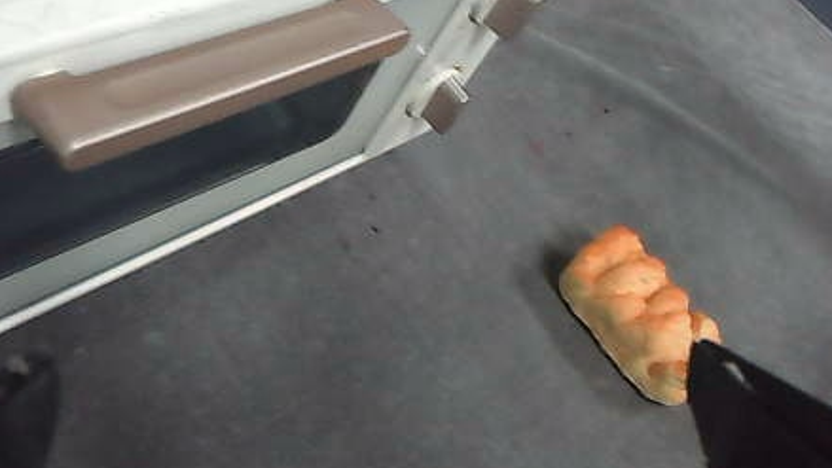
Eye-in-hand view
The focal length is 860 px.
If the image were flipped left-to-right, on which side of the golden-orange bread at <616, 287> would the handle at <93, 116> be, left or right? right
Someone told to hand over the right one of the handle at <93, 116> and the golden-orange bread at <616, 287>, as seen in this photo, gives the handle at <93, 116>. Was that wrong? yes
